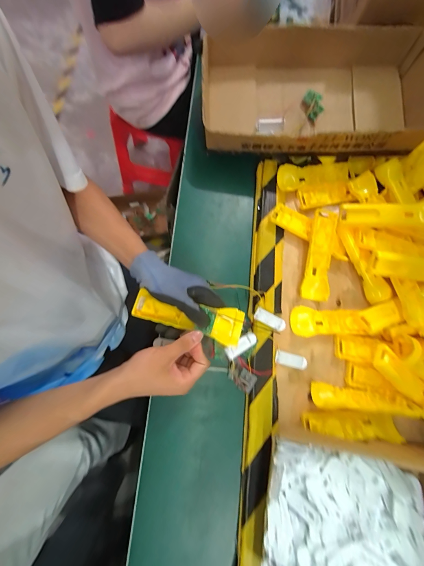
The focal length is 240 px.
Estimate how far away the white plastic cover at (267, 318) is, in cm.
43.1
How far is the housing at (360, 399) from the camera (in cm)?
39.5
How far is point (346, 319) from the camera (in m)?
0.41
